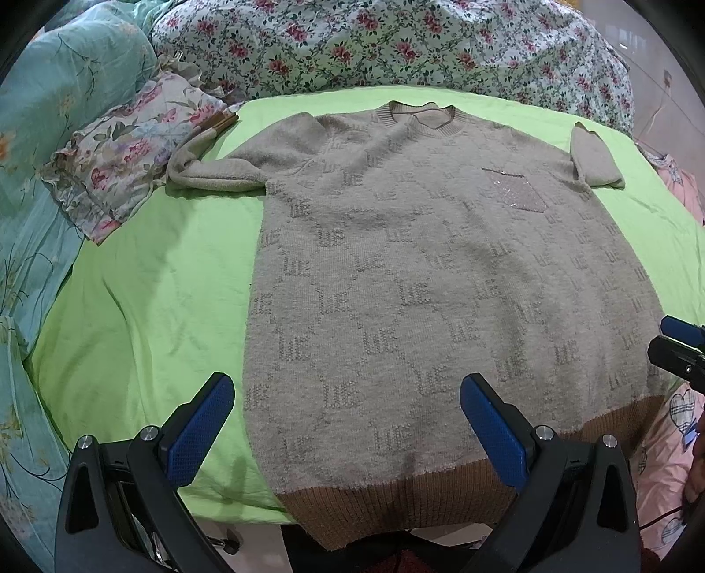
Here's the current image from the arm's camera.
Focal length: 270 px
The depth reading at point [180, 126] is fifteen inches.
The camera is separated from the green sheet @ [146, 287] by eleven inches.
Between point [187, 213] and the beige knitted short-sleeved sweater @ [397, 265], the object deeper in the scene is point [187, 213].
